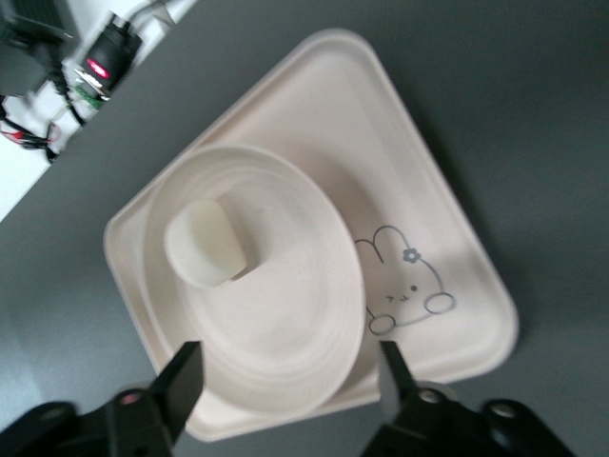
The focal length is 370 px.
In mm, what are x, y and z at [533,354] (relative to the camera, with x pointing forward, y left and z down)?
(206, -128, 70)

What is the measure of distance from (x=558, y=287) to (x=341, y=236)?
0.126 meters

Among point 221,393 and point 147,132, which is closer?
point 221,393

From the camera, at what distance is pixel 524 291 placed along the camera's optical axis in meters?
0.204

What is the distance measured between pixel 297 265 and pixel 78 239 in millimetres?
280

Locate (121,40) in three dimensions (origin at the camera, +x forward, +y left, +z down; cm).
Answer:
(32.2, 16.4, -16.7)

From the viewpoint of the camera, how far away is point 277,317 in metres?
0.281

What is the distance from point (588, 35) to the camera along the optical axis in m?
0.175

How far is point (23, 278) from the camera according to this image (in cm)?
47.4

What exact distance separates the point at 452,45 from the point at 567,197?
0.335ft

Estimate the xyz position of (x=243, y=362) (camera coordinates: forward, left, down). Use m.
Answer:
(0.302, 0.053, 0.109)

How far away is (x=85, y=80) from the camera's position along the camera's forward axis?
1.114ft

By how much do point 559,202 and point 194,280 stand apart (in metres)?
0.233

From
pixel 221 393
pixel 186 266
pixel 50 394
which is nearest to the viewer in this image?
pixel 186 266

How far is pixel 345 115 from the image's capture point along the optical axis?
0.768 ft

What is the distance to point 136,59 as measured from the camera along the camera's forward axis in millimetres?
329

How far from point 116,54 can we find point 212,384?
29.9 centimetres

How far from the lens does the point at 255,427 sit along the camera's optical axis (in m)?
0.301

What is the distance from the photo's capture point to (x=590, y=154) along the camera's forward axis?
181mm

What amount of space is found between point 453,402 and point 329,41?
20.6cm

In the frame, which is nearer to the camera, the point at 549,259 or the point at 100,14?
the point at 549,259

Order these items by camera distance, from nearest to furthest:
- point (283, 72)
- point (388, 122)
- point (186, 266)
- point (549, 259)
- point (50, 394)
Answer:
point (549, 259)
point (388, 122)
point (283, 72)
point (186, 266)
point (50, 394)

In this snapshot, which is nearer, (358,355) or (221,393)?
(358,355)
